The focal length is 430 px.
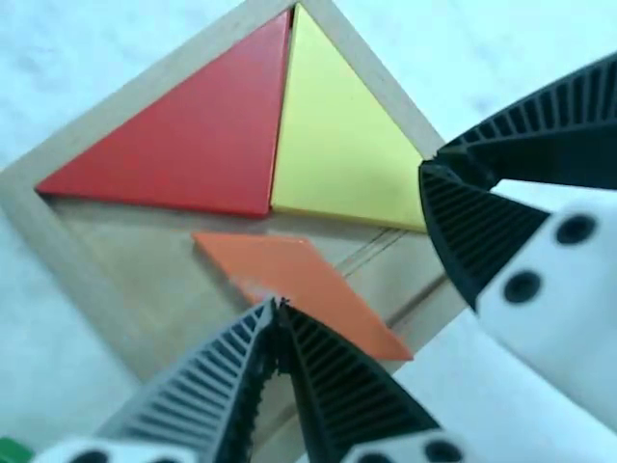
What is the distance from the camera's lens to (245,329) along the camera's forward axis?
0.360 ft

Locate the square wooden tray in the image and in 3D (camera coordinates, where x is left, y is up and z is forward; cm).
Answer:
(145, 92), at (5.2, 4.5, 13.8)

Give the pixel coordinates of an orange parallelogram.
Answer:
(298, 284)

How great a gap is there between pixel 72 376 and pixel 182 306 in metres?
0.04

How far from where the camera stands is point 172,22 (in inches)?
5.81

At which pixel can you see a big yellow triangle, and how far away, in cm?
[338, 144], 14.4 cm

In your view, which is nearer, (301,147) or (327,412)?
(327,412)

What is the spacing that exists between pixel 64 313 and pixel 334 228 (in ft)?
0.29

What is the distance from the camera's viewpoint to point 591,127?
9.5 cm

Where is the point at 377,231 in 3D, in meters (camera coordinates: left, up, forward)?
(-0.023, 0.001, 0.145)

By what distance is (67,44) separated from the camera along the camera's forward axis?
14.4 centimetres

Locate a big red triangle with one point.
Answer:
(182, 144)

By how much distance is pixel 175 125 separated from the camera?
13.9cm

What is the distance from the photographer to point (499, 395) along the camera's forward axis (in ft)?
0.47

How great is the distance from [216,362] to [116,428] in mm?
24

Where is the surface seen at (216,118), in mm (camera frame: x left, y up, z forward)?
(30, 37, 140)

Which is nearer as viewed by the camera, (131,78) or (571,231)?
(571,231)

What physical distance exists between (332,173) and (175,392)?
8.2 cm

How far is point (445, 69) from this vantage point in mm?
154

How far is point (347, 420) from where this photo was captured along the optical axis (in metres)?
0.08
